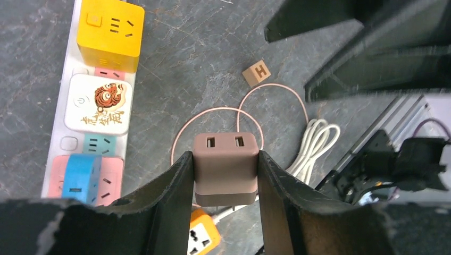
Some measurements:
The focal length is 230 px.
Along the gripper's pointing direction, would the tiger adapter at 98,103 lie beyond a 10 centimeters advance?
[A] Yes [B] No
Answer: B
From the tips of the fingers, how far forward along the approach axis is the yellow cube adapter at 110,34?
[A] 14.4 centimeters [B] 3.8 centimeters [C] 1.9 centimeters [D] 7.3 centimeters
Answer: A
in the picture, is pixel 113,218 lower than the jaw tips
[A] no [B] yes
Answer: B
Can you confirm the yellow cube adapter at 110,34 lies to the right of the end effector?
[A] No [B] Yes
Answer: A
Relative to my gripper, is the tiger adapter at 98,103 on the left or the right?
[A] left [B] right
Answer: A
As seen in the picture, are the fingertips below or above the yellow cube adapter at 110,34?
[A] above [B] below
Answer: B
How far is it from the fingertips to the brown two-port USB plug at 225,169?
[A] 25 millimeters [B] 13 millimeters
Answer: B
